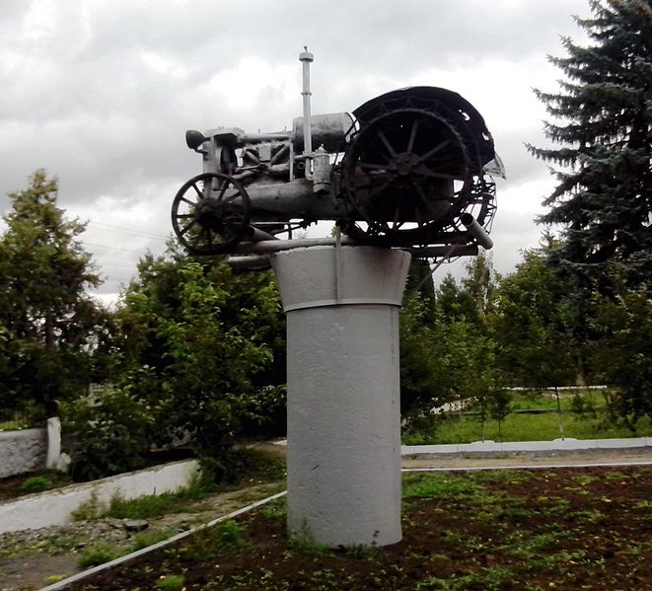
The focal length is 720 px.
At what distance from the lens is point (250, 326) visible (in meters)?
12.5

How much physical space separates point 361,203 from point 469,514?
10.9ft

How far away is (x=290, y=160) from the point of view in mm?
6836

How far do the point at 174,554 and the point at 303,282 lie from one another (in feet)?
8.32

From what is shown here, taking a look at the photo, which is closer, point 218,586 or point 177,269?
point 218,586

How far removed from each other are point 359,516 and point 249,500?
3361 millimetres

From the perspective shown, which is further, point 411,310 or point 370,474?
point 411,310

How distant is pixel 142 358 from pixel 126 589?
970cm

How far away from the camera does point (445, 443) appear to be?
565 inches

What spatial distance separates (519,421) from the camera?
17.3m

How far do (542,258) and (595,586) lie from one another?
17667 mm

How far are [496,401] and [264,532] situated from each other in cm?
859

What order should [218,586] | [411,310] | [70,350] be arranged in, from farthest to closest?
1. [411,310]
2. [70,350]
3. [218,586]

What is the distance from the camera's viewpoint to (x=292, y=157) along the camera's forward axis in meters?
6.84

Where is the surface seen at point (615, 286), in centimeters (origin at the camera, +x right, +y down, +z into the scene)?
(529, -16, 1323)

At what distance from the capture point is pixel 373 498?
612cm

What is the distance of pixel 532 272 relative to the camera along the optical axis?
22.6 m

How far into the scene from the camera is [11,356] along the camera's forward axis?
9.95 metres

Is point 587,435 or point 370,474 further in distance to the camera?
point 587,435

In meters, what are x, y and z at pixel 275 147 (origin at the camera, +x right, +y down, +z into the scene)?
(-0.49, -1.44, 7.06)

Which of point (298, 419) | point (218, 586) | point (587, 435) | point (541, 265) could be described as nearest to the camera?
point (218, 586)

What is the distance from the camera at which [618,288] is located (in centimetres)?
1304

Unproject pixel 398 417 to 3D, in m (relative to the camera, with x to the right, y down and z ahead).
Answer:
(0.64, 1.08, 6.41)
